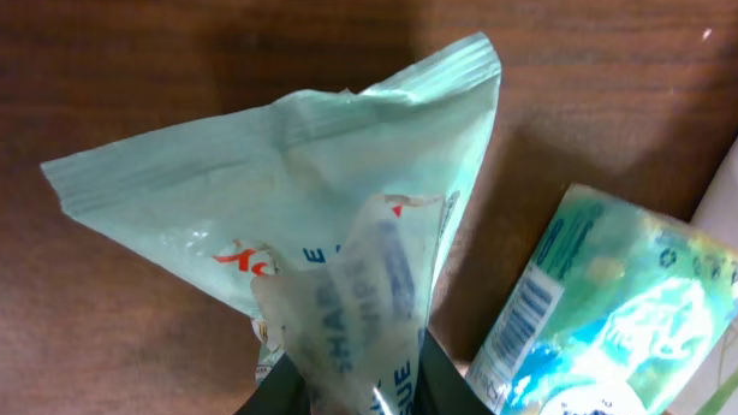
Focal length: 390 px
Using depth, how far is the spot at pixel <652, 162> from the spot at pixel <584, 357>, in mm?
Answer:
64
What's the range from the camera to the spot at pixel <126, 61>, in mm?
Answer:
84
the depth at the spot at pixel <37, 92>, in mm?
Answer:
83
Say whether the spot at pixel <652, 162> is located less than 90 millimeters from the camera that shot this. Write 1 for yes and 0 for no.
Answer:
0
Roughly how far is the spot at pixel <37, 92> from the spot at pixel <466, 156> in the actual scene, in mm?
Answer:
99
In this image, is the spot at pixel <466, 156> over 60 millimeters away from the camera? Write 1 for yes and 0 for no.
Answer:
1
